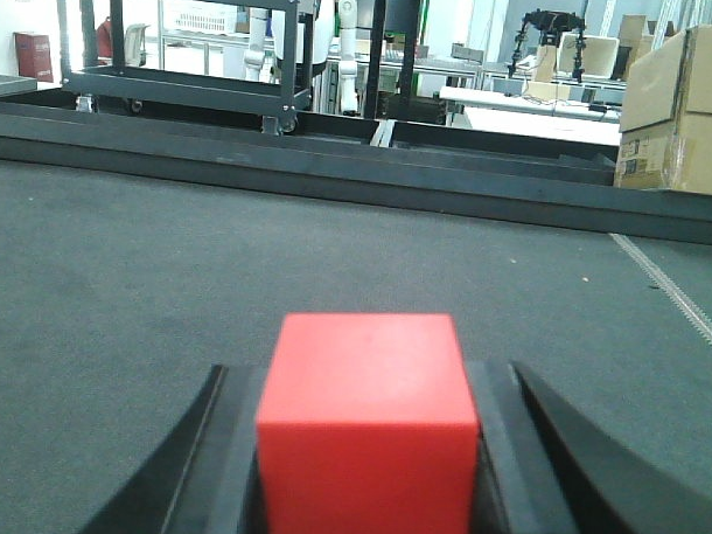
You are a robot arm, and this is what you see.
For this photo, is the surface at (15, 158) or the surface at (655, 441) closer to the camera?
the surface at (655, 441)

Which one is more distant from the lens: the surface at (357, 372) or the surface at (139, 313)?
the surface at (139, 313)

Compare the depth of the surface at (39, 515) and the surface at (160, 382). Which is farther?
the surface at (160, 382)

Report the depth value at the surface at (643, 472).
~7.5cm

